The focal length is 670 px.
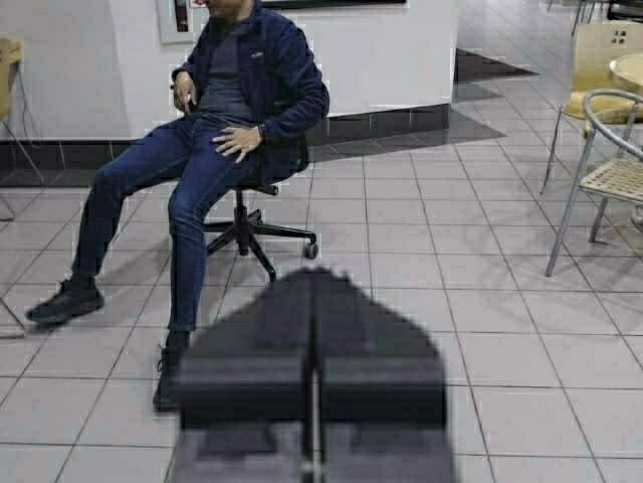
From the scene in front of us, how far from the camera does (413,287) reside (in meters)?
2.47

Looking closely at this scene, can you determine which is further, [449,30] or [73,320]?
[449,30]

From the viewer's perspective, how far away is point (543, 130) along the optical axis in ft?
13.40

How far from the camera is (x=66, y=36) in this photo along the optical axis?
123.41 inches

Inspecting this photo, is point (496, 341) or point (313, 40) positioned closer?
point (496, 341)

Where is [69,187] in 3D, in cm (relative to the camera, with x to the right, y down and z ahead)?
(-125.6, -36.9, 332.5)

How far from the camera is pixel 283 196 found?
319.2 cm

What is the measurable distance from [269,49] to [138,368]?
3.633 feet

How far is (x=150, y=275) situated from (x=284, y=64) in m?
0.97

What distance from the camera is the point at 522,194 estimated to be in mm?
3216

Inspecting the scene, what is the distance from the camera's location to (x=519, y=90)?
4910 millimetres

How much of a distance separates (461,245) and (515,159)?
43.26 inches

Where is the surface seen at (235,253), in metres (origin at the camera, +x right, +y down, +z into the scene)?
(-0.352, -0.035, 2.719)

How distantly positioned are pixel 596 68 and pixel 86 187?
101.23 inches

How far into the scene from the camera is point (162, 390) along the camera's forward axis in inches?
74.72

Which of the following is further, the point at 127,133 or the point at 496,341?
the point at 127,133

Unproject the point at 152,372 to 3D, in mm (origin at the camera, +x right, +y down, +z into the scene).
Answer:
(-526, 344, 2068)

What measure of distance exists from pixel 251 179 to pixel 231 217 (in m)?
0.73

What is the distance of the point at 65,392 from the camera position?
202.0cm

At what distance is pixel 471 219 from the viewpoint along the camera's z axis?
9.750ft

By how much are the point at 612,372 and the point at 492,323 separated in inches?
15.97
